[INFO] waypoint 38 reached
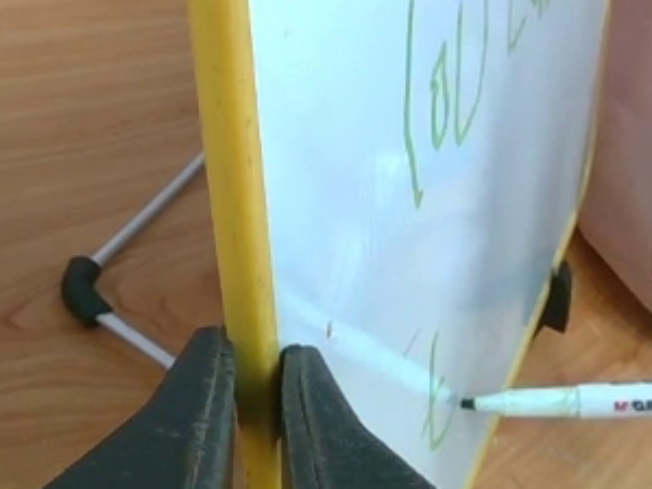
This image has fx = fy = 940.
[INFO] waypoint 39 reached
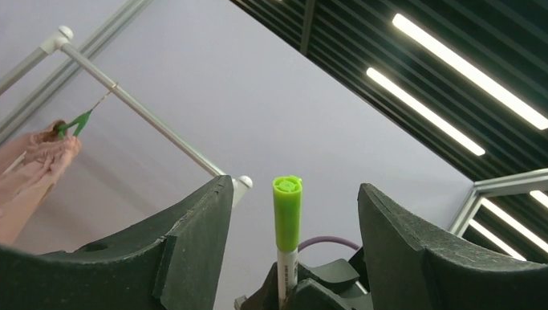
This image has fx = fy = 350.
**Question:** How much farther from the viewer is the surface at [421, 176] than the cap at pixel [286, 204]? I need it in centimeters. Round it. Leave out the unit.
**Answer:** 71

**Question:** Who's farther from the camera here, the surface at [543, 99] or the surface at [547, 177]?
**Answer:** surface at [543, 99]

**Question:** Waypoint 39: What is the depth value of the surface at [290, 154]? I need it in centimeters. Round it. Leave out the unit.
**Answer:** 87

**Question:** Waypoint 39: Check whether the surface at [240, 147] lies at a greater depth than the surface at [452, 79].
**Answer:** No

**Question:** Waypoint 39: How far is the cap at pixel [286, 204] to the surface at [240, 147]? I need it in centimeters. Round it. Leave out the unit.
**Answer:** 74

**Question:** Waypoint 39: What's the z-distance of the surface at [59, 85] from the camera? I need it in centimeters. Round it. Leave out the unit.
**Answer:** 91

